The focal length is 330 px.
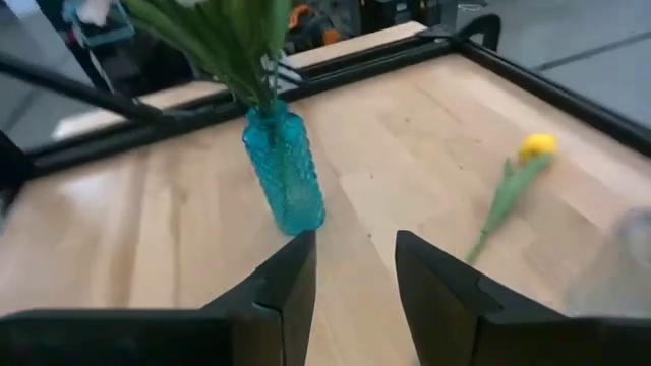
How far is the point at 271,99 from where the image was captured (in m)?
0.235

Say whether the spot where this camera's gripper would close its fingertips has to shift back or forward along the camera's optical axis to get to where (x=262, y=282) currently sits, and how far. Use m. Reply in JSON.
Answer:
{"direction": "back", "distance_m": 0.042}

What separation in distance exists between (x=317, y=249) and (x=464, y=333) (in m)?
0.260

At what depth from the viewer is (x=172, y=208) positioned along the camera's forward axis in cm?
39.3

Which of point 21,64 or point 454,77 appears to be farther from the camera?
point 454,77

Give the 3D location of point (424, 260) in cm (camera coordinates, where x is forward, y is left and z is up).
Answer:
(8.1, -2.4, -1.9)

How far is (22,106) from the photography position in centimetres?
286.9

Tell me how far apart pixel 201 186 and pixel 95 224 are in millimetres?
133

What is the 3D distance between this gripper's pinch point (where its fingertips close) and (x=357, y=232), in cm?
21.9

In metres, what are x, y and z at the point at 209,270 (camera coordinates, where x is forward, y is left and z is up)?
(0.319, 0.115, -0.085)

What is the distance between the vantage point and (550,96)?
42.8 cm

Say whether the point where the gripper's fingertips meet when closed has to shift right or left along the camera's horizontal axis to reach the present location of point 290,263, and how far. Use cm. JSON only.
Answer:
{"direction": "left", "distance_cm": 1.9}

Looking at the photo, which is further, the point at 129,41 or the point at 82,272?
the point at 129,41

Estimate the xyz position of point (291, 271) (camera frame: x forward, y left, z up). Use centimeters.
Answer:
(7.2, 0.8, -1.9)

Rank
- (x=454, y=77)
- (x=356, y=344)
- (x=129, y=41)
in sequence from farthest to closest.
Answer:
(x=129, y=41) > (x=454, y=77) > (x=356, y=344)

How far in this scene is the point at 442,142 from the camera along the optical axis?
0.405 meters

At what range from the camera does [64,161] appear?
48.5 centimetres

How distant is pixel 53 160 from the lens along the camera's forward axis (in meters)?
0.487

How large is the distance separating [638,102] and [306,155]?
230.7 centimetres

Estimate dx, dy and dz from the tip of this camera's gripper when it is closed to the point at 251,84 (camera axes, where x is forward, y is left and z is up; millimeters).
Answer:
(101, 59, 83)

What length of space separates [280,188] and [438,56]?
0.433 m

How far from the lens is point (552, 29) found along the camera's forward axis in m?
2.475

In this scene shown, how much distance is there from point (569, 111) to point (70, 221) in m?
0.644

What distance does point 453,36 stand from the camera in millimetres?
563

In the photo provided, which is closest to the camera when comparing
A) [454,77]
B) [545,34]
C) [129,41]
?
[454,77]

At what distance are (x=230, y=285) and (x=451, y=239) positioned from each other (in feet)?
0.689

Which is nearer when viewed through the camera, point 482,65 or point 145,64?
point 482,65
